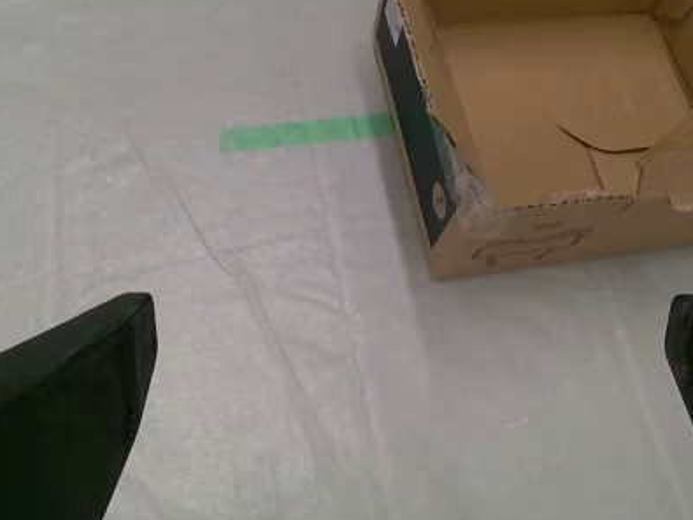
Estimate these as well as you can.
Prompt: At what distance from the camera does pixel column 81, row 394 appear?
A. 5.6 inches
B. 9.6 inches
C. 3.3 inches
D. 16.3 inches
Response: C. 3.3 inches

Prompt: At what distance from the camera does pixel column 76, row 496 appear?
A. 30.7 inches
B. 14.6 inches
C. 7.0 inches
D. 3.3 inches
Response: D. 3.3 inches

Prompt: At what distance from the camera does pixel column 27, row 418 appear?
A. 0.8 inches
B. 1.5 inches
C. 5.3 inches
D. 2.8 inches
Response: D. 2.8 inches

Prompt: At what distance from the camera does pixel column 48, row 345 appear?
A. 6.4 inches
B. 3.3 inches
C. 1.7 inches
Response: B. 3.3 inches

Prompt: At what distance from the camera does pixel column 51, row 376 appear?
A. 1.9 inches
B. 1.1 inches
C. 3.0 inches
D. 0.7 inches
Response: C. 3.0 inches

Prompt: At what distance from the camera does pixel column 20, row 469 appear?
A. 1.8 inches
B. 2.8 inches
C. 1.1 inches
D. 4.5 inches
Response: B. 2.8 inches

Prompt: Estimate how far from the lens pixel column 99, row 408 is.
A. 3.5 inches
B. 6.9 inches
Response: A. 3.5 inches

